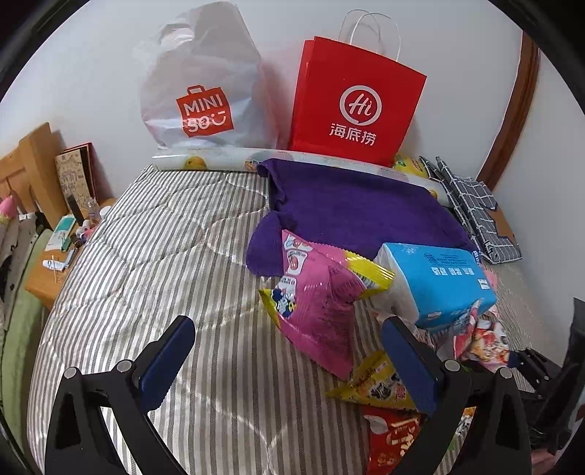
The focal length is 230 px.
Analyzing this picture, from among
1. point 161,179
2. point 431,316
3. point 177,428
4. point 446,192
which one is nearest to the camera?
point 177,428

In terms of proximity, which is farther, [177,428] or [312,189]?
[312,189]

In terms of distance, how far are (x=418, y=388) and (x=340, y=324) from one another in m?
0.094

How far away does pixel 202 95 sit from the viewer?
27.9 cm

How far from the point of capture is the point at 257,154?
0.350m

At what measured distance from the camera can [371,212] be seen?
0.340 m

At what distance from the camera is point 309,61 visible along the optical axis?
0.922 ft

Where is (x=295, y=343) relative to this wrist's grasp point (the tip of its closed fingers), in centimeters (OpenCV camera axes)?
(0.6, 3.7, 3.8)

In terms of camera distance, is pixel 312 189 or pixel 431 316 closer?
pixel 431 316

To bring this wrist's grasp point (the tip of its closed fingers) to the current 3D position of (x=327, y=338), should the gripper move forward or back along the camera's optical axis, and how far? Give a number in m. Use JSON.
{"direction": "forward", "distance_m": 0.027}

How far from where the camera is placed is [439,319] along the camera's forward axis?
0.542 ft

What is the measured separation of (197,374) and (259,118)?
1.258ft

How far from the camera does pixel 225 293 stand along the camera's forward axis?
205 mm

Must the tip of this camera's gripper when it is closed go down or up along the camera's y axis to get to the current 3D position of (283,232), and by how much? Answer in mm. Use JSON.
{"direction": "up", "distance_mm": 53}

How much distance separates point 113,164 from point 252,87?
1.594 feet

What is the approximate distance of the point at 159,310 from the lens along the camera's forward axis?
17.8cm

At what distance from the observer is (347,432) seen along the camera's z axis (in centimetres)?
12.8

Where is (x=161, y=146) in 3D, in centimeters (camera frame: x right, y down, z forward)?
(-24.0, -20.2, 34.0)

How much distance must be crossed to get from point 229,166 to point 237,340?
0.292 metres

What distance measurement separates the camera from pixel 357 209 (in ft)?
1.110

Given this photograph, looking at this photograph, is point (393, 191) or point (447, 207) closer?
point (393, 191)

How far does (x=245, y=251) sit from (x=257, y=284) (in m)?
0.047

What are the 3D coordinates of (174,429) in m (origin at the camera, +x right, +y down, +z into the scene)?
(-0.083, 0.129, 0.110)

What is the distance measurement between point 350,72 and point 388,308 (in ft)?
1.269

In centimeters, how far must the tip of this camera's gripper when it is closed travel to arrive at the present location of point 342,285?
5.1

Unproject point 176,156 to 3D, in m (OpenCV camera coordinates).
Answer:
(-0.195, -0.169, 0.329)

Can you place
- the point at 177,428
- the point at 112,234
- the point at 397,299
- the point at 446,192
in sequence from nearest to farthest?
the point at 177,428, the point at 397,299, the point at 112,234, the point at 446,192
